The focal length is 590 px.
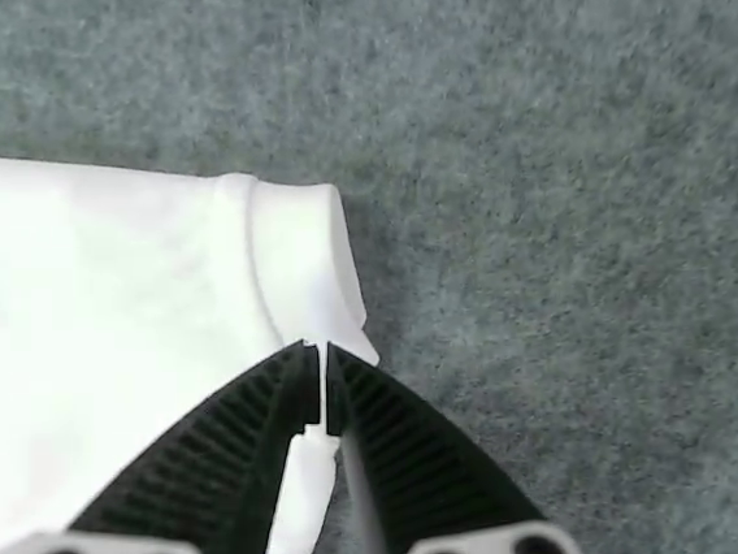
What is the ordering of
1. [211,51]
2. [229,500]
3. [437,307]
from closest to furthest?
[229,500]
[211,51]
[437,307]

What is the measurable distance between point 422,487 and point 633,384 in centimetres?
10.0

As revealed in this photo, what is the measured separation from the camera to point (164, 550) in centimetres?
7.2

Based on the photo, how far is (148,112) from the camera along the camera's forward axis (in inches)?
5.35

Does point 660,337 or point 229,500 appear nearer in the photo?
point 229,500

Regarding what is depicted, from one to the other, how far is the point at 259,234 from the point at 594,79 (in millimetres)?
85

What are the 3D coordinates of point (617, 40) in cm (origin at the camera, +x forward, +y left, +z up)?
(13.5, -5.6, 5.3)

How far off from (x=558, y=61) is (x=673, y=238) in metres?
0.054

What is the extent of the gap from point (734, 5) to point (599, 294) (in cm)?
7.2

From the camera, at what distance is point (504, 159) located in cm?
14.3

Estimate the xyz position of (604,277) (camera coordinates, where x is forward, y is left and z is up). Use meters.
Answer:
(0.154, -0.061, 0.000)

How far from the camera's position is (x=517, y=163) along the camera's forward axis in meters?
0.144

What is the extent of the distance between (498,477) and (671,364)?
96 millimetres

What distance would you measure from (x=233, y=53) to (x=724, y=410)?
0.161 m

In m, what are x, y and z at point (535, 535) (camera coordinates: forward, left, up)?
(0.078, -0.022, -0.034)

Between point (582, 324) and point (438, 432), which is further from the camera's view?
point (582, 324)

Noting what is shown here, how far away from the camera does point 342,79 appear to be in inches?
5.35

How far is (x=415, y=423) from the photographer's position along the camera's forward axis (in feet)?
0.341

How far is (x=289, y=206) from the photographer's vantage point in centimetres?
13.5

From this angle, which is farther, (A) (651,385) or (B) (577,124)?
(A) (651,385)

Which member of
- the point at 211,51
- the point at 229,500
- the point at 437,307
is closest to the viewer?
the point at 229,500

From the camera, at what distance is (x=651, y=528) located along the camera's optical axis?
0.592ft

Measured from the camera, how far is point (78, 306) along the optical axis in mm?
146
